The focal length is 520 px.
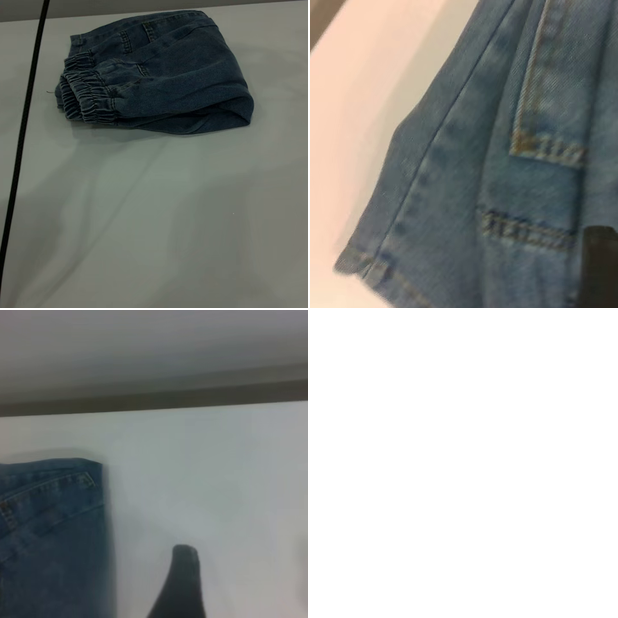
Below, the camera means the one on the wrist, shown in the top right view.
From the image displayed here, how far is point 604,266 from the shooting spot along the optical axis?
0.335 ft

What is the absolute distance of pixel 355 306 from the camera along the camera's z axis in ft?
1.029

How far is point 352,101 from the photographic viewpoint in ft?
1.005

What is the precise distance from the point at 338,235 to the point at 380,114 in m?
0.075

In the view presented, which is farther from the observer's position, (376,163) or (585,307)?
(376,163)

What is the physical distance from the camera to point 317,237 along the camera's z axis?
31.8 centimetres

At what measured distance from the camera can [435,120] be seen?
28.6cm

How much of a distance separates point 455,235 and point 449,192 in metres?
0.023

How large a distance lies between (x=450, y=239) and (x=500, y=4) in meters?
0.129

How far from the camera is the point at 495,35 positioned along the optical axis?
10.82 inches

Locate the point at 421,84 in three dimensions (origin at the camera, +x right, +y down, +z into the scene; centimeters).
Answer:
(-2.3, -3.9, 29.4)

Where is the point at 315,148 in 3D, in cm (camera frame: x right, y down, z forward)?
(-8.6, -0.3, 31.5)

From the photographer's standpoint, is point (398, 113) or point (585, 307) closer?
point (585, 307)

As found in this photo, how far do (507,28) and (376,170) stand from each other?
109mm

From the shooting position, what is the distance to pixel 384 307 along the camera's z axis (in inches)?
12.19

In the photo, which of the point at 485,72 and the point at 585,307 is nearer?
the point at 585,307

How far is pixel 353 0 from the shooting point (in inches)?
11.90

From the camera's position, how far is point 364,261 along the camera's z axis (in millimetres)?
301

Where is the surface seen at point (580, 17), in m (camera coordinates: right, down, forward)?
(0.059, -0.070, 0.261)

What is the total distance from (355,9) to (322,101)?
2.20 inches
